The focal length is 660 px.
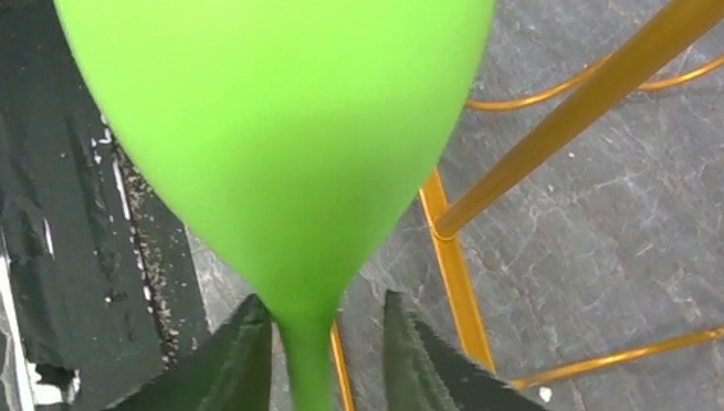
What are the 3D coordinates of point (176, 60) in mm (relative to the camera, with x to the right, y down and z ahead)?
(-26, -20, 91)

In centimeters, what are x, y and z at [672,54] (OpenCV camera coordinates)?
(6.9, -3.3, 15.0)

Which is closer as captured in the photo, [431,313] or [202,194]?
[202,194]

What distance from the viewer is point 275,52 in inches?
3.51

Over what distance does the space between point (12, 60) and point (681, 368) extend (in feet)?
1.26

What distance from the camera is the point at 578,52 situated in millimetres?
410

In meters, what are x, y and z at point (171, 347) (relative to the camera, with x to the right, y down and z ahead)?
(-0.090, 0.067, 0.305)

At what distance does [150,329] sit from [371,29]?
9.84 inches

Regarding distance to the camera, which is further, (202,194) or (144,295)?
(144,295)

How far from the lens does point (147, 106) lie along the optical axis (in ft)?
0.32

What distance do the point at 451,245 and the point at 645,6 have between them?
246 mm

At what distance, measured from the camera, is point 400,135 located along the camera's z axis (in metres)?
0.10

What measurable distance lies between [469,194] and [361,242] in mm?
151

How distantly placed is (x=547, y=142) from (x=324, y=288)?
0.360 ft

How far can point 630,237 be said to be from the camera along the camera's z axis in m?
0.37

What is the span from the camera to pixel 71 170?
32.5 cm

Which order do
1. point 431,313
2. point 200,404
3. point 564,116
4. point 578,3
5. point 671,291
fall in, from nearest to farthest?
1. point 200,404
2. point 564,116
3. point 431,313
4. point 671,291
5. point 578,3

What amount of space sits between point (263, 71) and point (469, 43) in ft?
0.11

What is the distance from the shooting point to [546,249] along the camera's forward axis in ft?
1.17

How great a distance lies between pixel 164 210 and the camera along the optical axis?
330 mm

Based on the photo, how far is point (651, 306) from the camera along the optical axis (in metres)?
0.36

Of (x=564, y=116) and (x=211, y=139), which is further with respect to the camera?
(x=564, y=116)

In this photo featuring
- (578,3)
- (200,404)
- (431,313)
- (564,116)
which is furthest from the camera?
(578,3)
